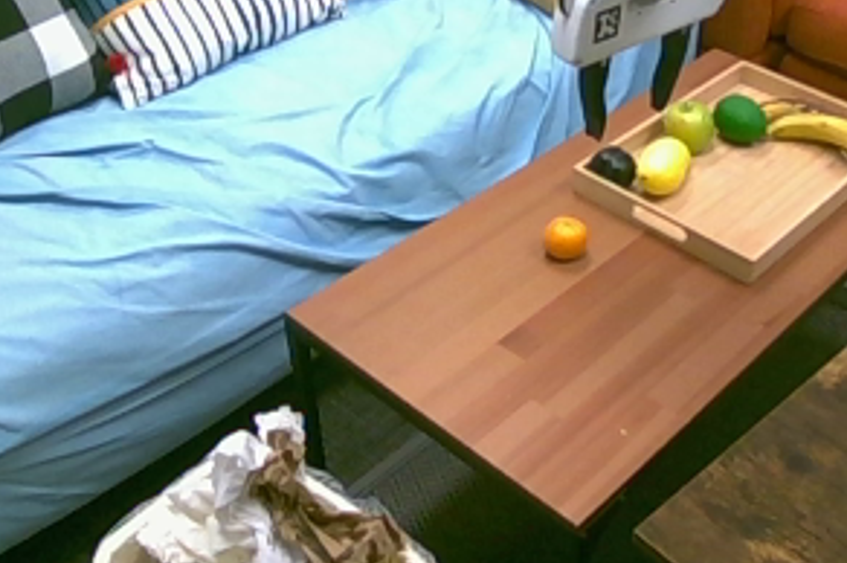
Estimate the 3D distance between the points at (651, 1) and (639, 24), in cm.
2.3
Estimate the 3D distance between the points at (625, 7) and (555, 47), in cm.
7.3
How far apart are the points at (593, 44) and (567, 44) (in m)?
0.03
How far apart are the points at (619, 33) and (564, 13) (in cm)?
6.2
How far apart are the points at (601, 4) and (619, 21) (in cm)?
3.4
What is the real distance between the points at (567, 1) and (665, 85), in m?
0.19
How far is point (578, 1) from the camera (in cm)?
98.8
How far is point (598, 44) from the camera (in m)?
1.02
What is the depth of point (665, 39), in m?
1.11
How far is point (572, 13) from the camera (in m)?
0.99
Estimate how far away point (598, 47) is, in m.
1.02
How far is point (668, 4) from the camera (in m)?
1.06
